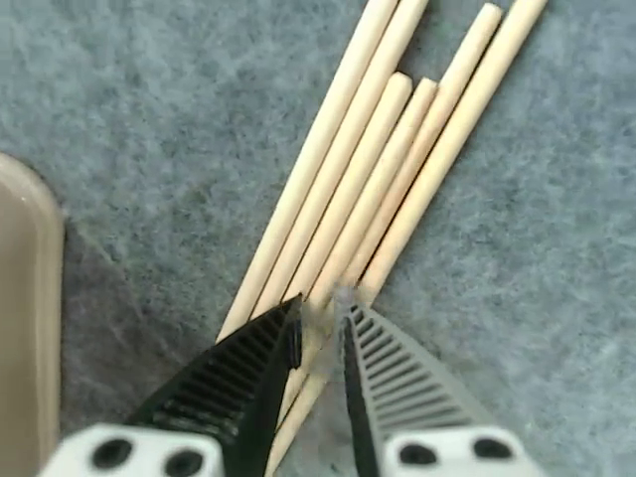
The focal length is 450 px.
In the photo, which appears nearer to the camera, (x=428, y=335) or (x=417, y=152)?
(x=417, y=152)

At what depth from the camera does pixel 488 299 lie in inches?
4.83

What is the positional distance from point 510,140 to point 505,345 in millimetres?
58

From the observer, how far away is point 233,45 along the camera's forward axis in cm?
10.3

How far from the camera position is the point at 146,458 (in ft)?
0.23

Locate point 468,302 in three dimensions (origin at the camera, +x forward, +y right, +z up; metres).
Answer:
(0.124, 0.042, -0.018)

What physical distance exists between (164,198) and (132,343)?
0.163ft

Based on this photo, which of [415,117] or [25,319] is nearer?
[415,117]

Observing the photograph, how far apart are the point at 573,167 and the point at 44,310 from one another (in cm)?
14.8

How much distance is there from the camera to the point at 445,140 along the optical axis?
10.4 centimetres

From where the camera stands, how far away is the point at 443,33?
99 millimetres

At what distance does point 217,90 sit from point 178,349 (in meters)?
0.08

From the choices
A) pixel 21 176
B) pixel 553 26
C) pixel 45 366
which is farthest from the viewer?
pixel 45 366

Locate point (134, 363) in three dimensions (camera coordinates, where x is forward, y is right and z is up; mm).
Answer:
(142, -57, -40)

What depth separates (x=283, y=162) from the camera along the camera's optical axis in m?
0.11

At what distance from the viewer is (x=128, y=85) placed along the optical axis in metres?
0.11

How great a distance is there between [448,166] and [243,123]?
0.05 m

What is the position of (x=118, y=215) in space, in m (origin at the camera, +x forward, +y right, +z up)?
(0.123, -0.054, 0.006)

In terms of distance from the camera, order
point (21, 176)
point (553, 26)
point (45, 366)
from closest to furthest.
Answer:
point (553, 26)
point (21, 176)
point (45, 366)

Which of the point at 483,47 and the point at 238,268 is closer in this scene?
the point at 483,47

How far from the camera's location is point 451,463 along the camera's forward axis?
71mm

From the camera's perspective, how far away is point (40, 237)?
122 millimetres

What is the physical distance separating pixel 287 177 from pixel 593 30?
0.07m
